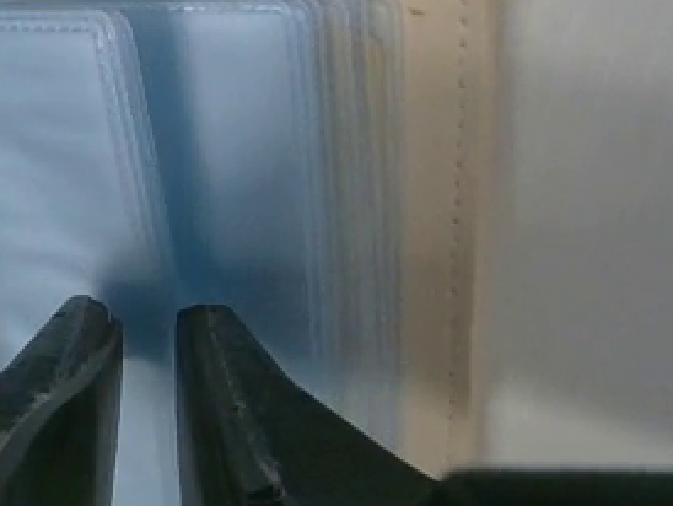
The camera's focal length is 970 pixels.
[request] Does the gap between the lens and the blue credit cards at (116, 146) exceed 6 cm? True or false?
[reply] true
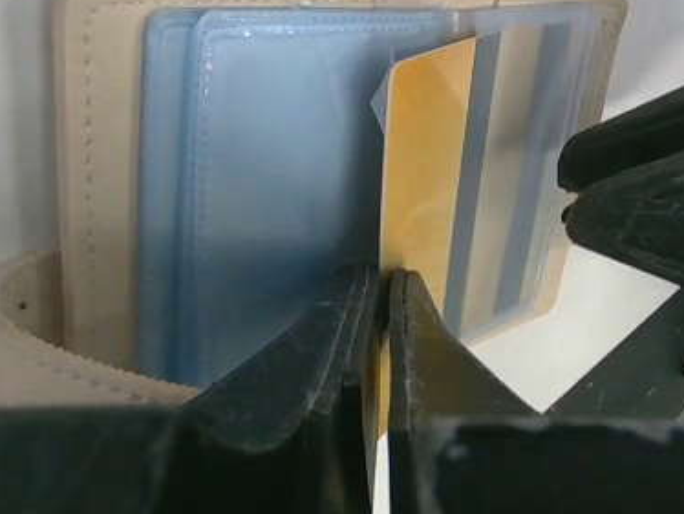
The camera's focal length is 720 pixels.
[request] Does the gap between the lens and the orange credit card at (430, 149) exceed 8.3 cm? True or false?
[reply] true
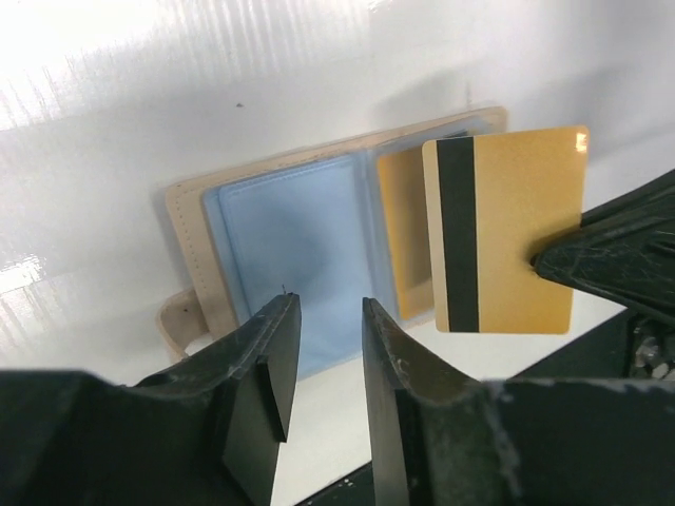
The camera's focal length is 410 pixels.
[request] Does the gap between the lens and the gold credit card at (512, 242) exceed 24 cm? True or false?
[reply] false
